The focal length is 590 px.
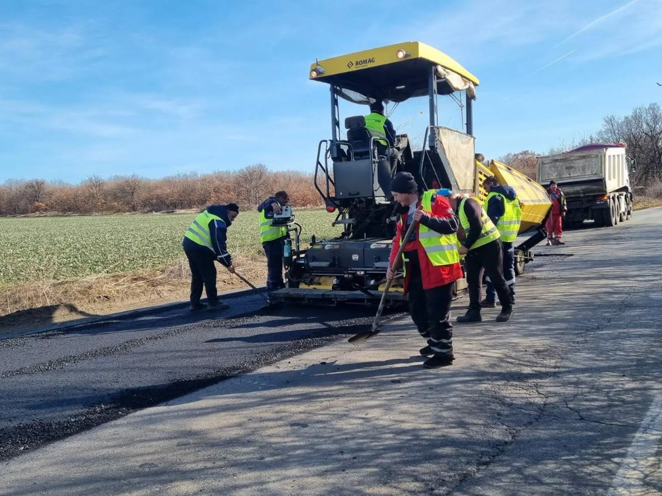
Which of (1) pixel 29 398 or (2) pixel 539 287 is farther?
(2) pixel 539 287

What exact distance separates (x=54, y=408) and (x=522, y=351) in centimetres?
390

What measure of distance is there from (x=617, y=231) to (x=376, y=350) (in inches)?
583

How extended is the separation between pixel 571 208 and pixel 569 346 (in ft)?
56.2

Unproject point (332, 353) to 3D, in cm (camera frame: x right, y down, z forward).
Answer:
(1, 100, 557)

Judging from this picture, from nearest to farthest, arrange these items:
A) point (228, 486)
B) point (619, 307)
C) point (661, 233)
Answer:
point (228, 486)
point (619, 307)
point (661, 233)

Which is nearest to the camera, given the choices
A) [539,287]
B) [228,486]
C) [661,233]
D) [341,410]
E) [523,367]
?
[228,486]

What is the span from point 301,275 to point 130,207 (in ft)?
231

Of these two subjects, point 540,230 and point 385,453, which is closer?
point 385,453

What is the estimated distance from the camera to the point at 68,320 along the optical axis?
27.5 feet

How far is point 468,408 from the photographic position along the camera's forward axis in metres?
3.98

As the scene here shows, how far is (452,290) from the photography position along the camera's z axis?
4.96 m

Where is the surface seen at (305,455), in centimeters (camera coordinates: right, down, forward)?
(-15, 119, 335)

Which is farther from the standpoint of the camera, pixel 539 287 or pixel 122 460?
pixel 539 287

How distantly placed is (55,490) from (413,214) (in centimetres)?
325

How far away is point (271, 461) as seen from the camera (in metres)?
3.30

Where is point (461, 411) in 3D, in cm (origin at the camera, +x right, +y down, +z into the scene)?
(87, 109, 393)

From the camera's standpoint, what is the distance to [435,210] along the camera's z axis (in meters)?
5.04

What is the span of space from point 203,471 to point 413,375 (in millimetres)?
2066

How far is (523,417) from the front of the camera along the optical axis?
3797mm

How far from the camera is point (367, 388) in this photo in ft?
14.7

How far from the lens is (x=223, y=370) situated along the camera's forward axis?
5150 millimetres

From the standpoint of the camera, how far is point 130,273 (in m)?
11.4
